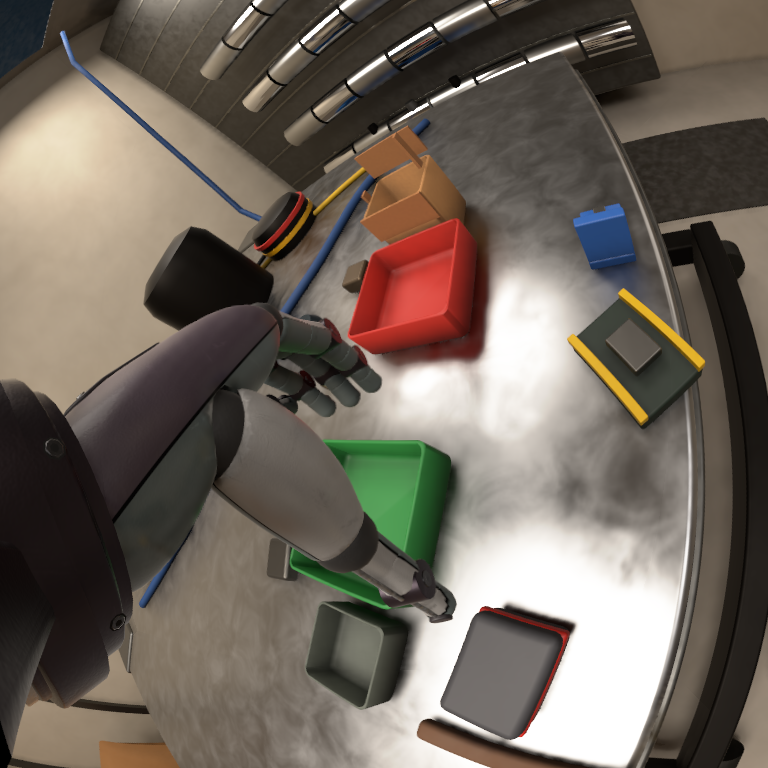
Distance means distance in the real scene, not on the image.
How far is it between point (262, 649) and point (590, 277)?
60.5 cm

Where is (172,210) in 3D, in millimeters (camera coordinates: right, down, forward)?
(-1275, -1046, 1771)

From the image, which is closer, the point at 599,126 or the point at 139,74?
the point at 599,126

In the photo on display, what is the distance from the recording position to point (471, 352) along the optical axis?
380 millimetres

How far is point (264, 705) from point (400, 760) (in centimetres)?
23.1

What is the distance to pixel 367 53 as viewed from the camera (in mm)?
1384

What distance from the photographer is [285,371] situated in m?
0.200

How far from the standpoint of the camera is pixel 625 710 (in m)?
0.142

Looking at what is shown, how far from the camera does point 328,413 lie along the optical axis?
0.742ft

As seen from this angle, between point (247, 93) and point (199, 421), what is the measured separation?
7.728 feet

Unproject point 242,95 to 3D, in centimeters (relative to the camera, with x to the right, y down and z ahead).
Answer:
(-89.6, -182.8, 168.1)

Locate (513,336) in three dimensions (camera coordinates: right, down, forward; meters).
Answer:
(0.131, -0.048, 0.352)

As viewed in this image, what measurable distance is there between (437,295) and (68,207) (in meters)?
2.128

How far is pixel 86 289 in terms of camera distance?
1398mm

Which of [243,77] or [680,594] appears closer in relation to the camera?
[680,594]

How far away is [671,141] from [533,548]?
2.015m

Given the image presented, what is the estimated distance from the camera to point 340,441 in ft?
1.251

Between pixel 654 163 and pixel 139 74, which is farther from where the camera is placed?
pixel 139 74

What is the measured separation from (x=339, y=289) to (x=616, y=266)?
456mm

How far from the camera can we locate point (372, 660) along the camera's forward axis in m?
0.289

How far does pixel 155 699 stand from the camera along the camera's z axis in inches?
20.46

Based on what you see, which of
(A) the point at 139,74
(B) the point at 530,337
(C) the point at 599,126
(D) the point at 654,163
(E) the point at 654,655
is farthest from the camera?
(A) the point at 139,74

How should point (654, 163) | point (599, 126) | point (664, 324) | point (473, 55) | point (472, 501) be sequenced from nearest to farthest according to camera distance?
point (664, 324) → point (472, 501) → point (599, 126) → point (654, 163) → point (473, 55)
